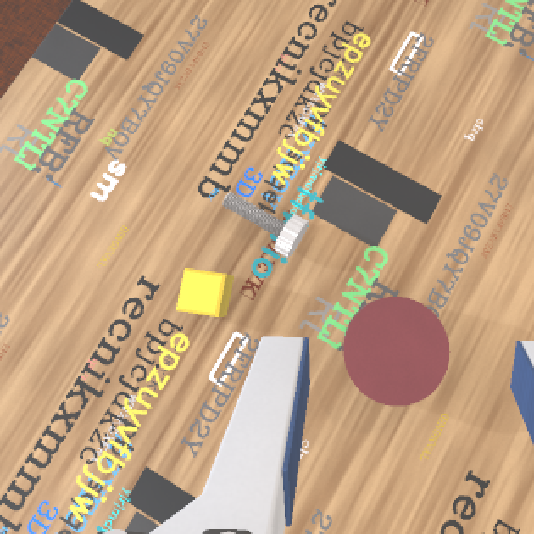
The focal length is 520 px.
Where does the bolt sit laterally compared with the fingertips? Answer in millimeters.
51 to the left

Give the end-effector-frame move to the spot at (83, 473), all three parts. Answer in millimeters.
132 to the left, 118 down, 71 forward

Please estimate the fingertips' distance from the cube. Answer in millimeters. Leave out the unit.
131

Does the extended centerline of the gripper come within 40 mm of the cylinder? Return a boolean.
false

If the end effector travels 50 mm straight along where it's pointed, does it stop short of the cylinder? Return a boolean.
true

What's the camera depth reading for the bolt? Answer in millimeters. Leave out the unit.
236

